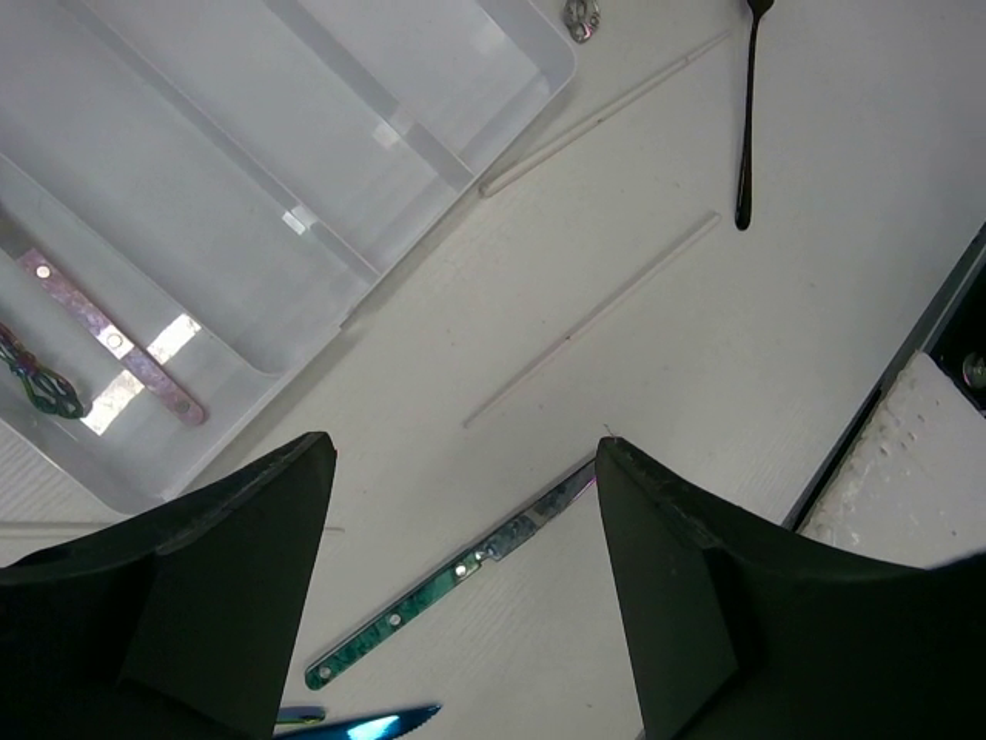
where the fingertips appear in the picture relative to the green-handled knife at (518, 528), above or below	above
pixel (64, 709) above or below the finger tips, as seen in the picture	below
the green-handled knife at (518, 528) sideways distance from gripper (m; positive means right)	+0.024
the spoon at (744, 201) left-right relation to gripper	right
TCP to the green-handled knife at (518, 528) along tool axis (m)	0.082
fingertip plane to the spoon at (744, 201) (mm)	288
